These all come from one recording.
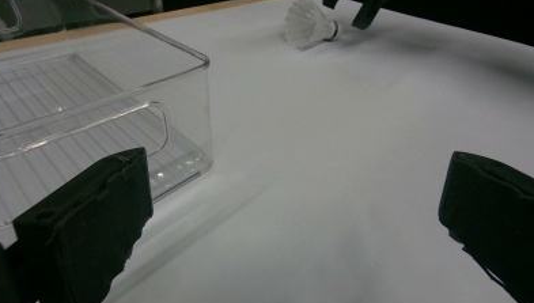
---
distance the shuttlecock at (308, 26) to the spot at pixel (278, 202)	293 millimeters.
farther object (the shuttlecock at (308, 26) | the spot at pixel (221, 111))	The shuttlecock at (308, 26).
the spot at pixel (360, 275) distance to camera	156 millimeters.
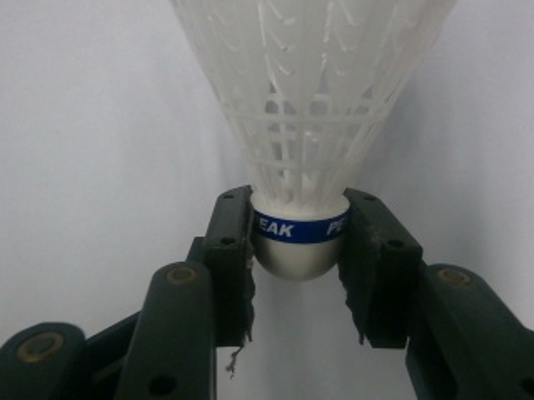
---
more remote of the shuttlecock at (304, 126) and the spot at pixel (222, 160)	The spot at pixel (222, 160).
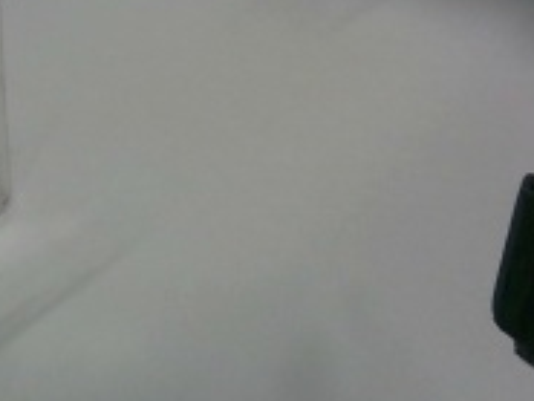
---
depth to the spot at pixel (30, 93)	245 millimeters.
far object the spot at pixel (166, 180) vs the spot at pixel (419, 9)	The spot at pixel (419, 9).
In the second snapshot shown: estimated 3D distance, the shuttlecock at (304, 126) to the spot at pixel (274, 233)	25 millimeters.
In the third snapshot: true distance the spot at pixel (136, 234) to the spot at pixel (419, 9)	249 millimeters.
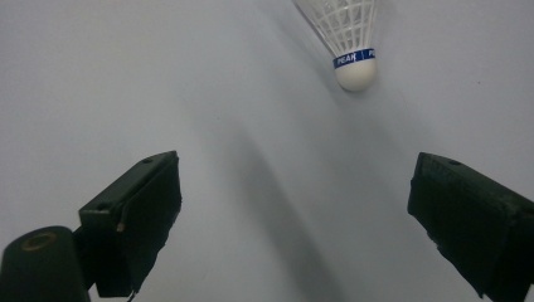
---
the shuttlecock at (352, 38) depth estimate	161 millimeters.
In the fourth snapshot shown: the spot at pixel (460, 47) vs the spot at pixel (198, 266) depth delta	26 millimeters.
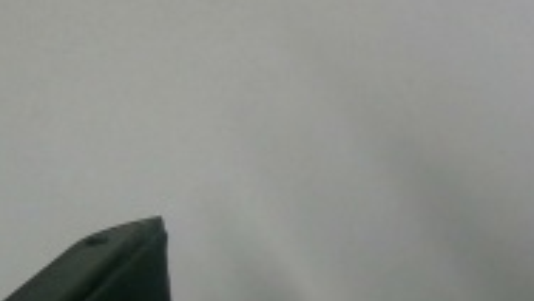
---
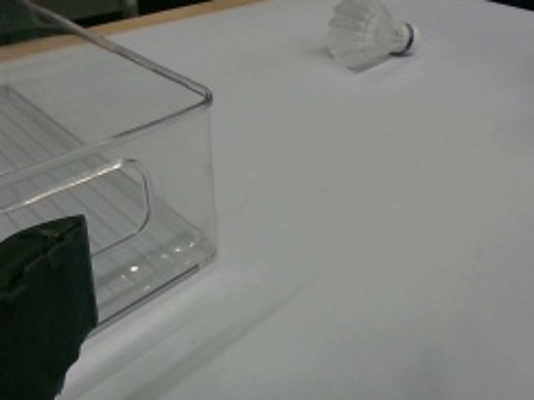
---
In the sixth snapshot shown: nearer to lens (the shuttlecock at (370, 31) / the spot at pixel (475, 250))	The spot at pixel (475, 250).
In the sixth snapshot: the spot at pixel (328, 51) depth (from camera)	427 millimeters.
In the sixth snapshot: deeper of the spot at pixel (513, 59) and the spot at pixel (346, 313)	The spot at pixel (513, 59).
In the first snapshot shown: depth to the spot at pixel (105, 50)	264 millimeters.
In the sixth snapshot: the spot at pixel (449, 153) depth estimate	297 millimeters.
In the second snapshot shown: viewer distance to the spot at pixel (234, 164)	128 millimeters.
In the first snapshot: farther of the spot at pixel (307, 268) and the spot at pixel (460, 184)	The spot at pixel (307, 268).
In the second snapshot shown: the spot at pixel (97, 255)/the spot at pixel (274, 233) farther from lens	The spot at pixel (97, 255).
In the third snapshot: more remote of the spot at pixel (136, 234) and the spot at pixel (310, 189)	The spot at pixel (310, 189).
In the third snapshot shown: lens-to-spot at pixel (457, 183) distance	258 millimeters.
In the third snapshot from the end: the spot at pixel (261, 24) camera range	191 millimeters.
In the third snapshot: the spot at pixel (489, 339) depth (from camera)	202 millimeters.
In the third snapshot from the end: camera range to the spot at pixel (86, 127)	177 millimeters.
